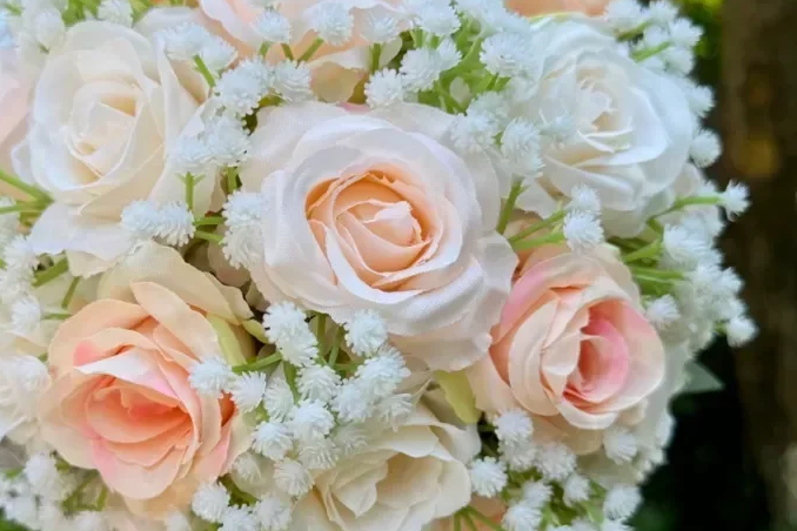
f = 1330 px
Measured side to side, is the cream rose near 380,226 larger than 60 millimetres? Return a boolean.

true

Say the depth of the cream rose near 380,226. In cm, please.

35.6

